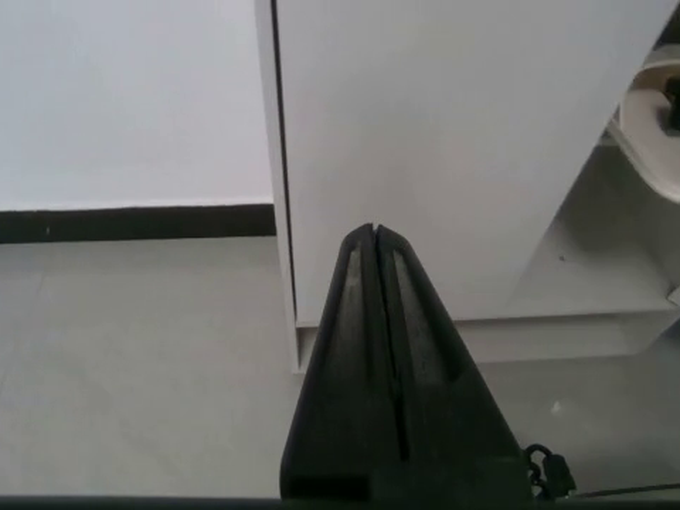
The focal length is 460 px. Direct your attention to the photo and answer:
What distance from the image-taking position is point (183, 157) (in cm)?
61.3

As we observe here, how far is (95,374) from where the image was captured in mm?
586

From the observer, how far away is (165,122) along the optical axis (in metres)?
0.57

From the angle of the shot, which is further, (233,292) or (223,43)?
(233,292)

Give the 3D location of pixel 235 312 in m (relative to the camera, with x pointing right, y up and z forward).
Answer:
(-0.145, -0.080, 0.643)

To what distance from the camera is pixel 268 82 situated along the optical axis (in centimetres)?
27.0

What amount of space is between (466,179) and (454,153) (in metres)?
0.03

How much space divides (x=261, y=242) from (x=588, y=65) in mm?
517

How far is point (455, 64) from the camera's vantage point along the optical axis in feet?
0.90

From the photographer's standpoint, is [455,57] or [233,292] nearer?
[455,57]

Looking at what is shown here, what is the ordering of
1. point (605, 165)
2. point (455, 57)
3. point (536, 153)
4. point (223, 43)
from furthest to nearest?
point (605, 165)
point (223, 43)
point (536, 153)
point (455, 57)

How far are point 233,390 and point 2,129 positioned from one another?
429mm

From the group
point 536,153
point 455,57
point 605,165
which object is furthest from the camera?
point 605,165

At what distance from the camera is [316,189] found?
0.34m

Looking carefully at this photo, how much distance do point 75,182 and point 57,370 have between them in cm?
25.1

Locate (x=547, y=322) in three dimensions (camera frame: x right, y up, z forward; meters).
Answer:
(0.285, -0.092, 0.635)

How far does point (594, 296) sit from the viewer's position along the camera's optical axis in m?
0.53

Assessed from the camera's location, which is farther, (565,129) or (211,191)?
(211,191)

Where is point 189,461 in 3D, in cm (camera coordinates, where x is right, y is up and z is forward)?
(-17.5, -23.8, 52.9)

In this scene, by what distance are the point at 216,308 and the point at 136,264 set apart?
0.14 meters

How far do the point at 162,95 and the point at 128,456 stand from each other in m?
0.42

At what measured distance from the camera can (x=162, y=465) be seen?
1.726 feet

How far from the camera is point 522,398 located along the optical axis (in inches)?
23.50
